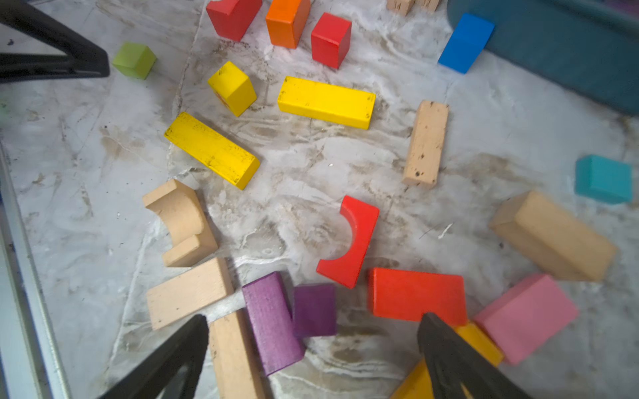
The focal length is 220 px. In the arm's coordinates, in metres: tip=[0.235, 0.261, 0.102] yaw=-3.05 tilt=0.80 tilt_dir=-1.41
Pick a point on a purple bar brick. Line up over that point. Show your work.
Purple bar brick: pixel (280, 348)
Spot straight below the gripper: (321, 309)
Error right in the image ~ -0.029 m
Error up in the image ~ -0.025 m
Image right, in the arm's axes = (cos(yaw), sin(yaw)) = (cos(-3.05), sin(-3.05)) = (-0.996, -0.091)
Image up, in the arm's axes = (-sin(yaw), cos(yaw)) = (0.091, -0.996)
Move = error right * image right + error up * image up = -0.029 * (-0.996, -0.091) + (-0.025) * (0.091, -0.996) = (0.027, 0.028) m
New position = tip + move = (0.235, 0.261) + (0.027, 0.028) = (0.262, 0.289) m
Distance to move = sqrt(0.027**2 + 0.028**2) = 0.039 m
Lined up to begin with (within 0.02 m)? 0.039 >= 0.02, so no
